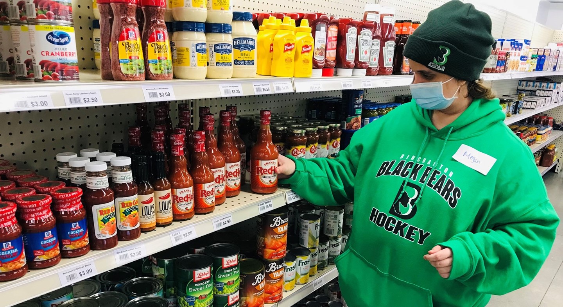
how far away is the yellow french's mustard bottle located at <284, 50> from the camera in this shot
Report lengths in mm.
approx. 1418 mm
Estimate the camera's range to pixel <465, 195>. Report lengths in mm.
approx. 1315 mm
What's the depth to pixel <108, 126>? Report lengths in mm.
approx. 1436 mm
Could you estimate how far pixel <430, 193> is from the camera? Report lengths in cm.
approx. 135 cm
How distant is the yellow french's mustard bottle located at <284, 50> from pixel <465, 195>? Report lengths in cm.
approx. 64 cm
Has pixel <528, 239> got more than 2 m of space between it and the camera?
no
